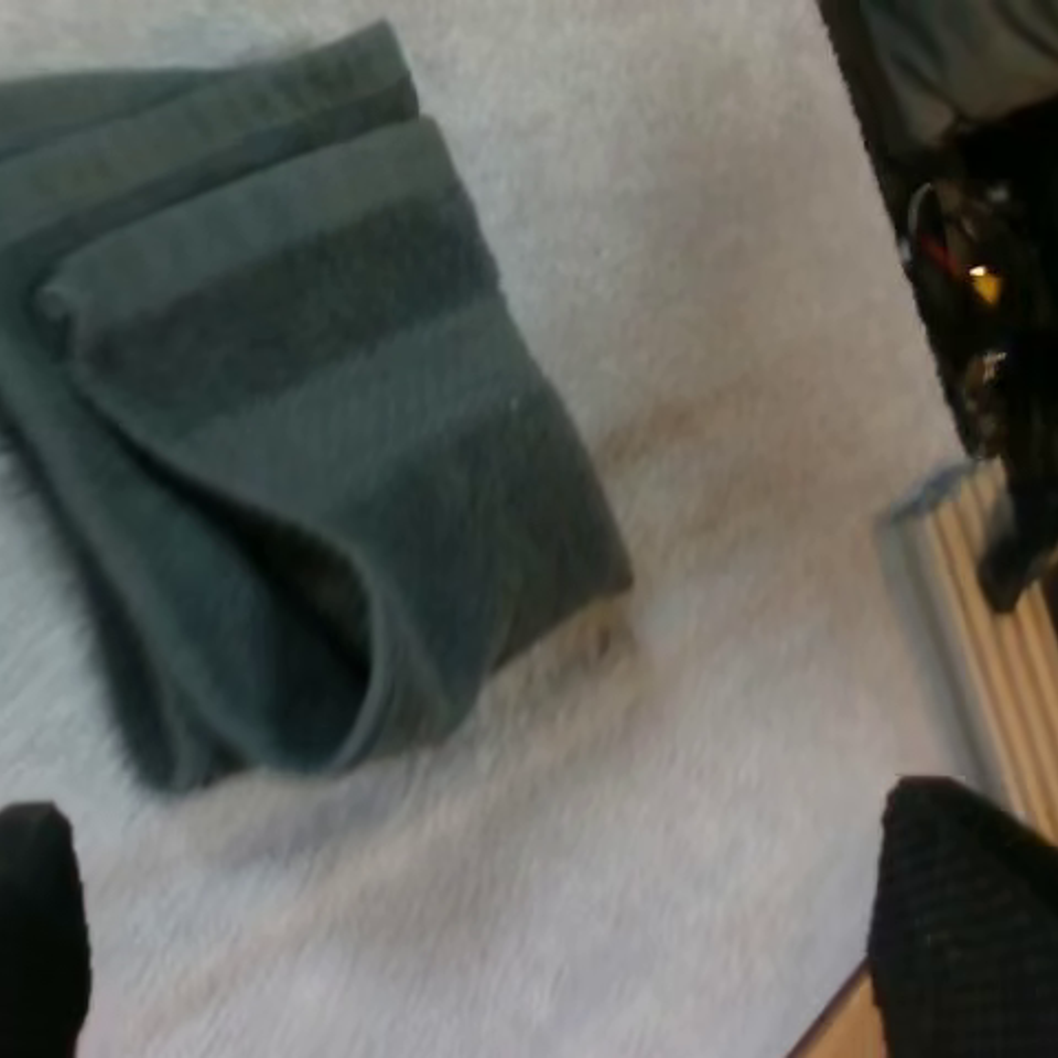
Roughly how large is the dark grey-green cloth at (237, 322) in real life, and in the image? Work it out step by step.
True span ≈ 16.0 cm
Endpoints: (128, 73), (421, 741)
Span in the image = √((421 - 128)² + (741 - 73)²) = 729 px
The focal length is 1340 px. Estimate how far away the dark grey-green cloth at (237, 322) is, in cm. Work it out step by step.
Depth = focal length × true span / span in the image = 1340 × 16.0 / 729 = 29.4 cm
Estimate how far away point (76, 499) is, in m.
0.266
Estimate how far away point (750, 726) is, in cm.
41.7
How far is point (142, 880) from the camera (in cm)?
26.9
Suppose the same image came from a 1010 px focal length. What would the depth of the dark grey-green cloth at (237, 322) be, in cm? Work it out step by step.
Depth = focal length × true span / span in the image = 1010 × 16.0 / 729 = 22.2 cm
